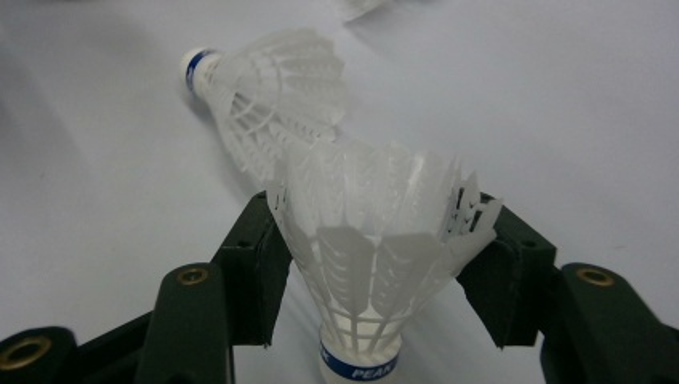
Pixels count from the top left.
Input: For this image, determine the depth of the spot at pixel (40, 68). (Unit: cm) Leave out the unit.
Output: 19.0
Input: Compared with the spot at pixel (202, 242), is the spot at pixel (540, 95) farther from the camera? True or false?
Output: true
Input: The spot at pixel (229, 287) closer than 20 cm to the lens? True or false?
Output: true
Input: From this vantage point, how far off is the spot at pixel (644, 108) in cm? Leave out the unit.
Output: 18.7
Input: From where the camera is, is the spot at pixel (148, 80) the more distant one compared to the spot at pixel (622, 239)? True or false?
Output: true
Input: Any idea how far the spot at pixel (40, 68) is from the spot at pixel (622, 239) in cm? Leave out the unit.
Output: 30.2
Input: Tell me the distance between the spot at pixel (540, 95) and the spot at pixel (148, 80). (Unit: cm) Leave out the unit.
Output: 21.4
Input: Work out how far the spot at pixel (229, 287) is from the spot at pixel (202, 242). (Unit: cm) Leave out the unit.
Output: 8.1
